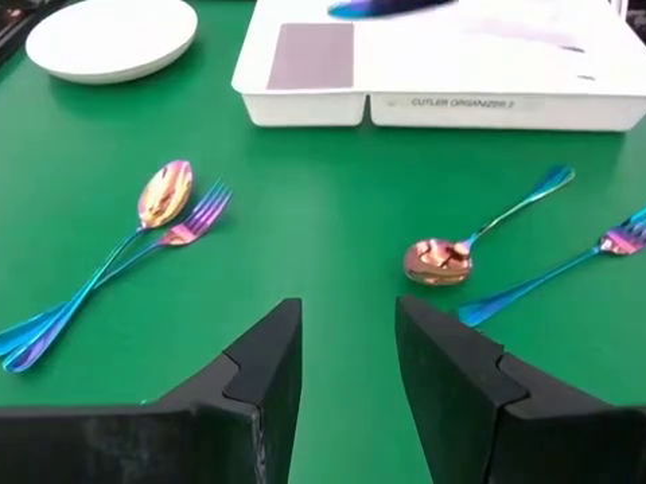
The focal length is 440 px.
(1) If you traced a finger across the picture starting from its right side, would it hit the fork at x=629, y=237 after the spoon at x=438, y=261?
Solution: No.
(2) Does a push to the right in the image carry the fork at x=629, y=237 toward or away from the spoon at x=438, y=261?
Solution: Away from.
